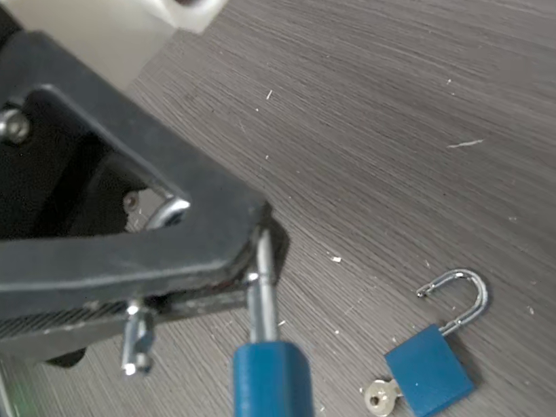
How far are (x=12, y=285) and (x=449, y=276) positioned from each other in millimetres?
246

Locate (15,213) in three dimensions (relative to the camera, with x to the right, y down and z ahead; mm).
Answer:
(-60, 1, 107)

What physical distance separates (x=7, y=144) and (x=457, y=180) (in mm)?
270

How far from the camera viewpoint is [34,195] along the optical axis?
0.11m

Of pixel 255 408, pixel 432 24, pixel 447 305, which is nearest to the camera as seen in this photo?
pixel 255 408

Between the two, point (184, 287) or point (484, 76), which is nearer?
point (184, 287)

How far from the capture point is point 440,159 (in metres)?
0.32

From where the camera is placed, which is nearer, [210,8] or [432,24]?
[210,8]

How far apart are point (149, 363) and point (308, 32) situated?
0.40m

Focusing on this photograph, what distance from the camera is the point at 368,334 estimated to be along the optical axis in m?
0.29

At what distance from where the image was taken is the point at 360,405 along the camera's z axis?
27.1cm

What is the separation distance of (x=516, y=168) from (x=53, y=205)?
0.27 metres

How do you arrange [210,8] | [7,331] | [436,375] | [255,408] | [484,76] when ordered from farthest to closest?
[484,76]
[436,375]
[210,8]
[7,331]
[255,408]

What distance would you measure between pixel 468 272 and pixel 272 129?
205 mm

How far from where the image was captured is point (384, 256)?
0.30 meters

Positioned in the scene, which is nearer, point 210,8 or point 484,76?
point 210,8

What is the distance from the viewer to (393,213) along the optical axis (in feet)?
1.03

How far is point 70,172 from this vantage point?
11.9 cm

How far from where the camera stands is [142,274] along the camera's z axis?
0.09 m

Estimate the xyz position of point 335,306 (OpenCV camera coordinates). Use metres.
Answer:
(0.038, 0.061, 0.304)

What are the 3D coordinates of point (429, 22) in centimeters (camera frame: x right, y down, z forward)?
(12.8, -14.8, 37.8)

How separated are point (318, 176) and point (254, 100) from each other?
0.12 metres

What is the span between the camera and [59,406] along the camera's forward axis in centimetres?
37.3
